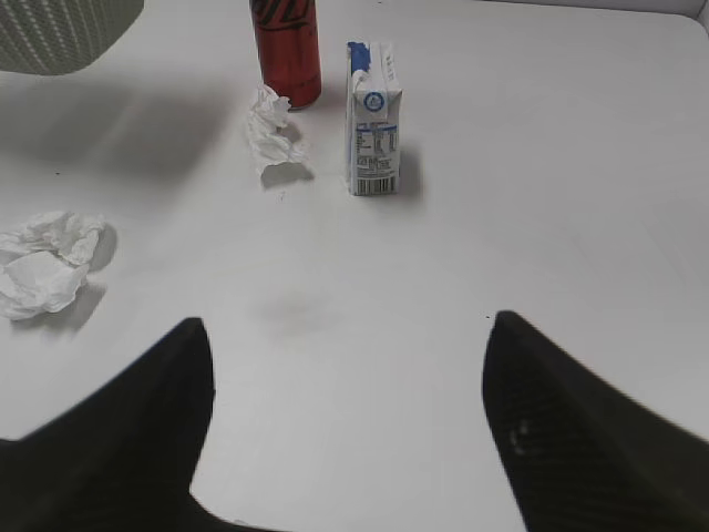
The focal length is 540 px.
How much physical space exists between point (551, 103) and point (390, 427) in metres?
0.355

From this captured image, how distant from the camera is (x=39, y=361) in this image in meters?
0.368

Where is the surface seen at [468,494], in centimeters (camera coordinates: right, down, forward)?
(6.4, 14.3, 31.5)

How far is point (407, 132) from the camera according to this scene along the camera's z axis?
50.6cm

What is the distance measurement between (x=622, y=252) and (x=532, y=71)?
0.231 m

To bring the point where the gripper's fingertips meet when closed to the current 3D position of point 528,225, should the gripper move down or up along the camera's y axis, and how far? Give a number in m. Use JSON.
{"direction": "up", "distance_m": 0.042}

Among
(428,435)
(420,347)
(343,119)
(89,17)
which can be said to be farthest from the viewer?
(343,119)

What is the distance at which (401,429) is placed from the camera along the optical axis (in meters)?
0.337

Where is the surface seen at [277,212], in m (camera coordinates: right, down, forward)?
(-0.065, -0.028, 0.448)

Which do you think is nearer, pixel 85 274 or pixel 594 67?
pixel 85 274

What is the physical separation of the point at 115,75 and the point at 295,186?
24.9 cm

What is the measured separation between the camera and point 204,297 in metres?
0.398

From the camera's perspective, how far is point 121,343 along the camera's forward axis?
1.234 feet

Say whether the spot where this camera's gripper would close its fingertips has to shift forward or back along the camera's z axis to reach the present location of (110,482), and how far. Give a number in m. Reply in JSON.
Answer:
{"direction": "back", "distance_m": 0.049}

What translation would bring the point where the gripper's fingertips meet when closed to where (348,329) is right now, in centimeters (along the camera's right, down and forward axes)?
(-0.5, 3.3, 25.9)

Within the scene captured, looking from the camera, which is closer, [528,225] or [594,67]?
[528,225]

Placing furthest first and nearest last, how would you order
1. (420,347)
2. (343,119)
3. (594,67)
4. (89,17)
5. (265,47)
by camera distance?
(594,67) > (343,119) > (265,47) > (89,17) > (420,347)

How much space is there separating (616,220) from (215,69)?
0.411m

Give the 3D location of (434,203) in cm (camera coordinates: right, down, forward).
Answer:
(6.5, -3.5, 45.2)

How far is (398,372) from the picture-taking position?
14.19 inches

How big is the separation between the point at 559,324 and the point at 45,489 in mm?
366

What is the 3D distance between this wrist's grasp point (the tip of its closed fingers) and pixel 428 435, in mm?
237

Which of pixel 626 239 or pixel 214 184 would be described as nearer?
pixel 626 239

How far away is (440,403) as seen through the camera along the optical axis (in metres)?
0.347

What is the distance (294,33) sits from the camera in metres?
0.463

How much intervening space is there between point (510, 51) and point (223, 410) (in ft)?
1.510

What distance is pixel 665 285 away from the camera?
0.400 metres
